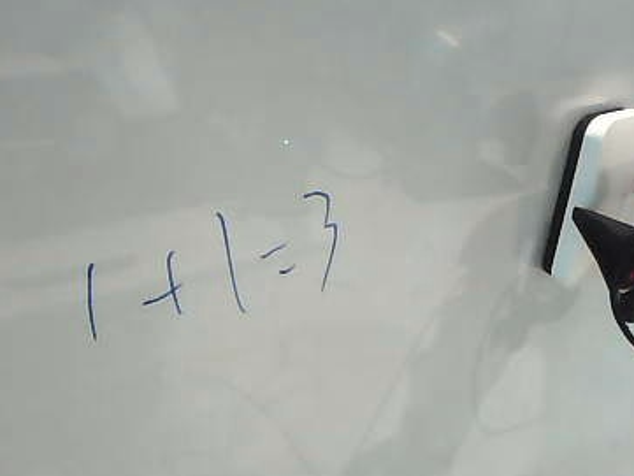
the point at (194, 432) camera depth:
441 mm
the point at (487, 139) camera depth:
494 mm
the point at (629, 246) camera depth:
490 mm
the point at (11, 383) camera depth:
364 mm
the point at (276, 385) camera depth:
465 mm
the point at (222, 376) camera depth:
437 mm
